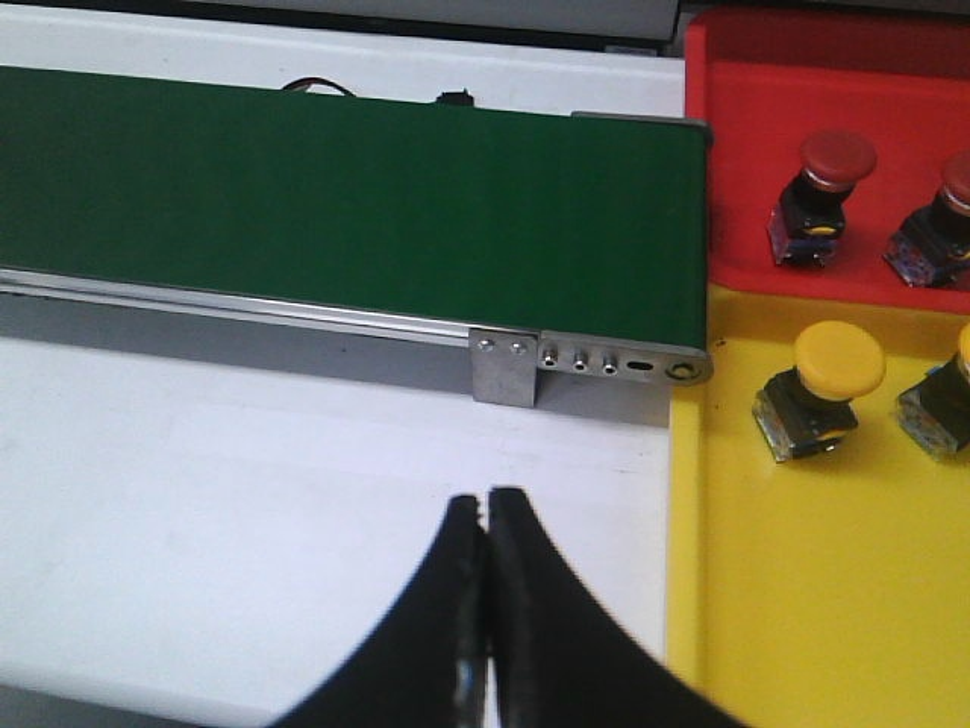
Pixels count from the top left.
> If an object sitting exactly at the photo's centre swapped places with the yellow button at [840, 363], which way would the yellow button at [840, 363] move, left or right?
left
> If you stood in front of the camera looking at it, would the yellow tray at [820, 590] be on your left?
yes
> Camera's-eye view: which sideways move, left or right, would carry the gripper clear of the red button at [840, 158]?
left
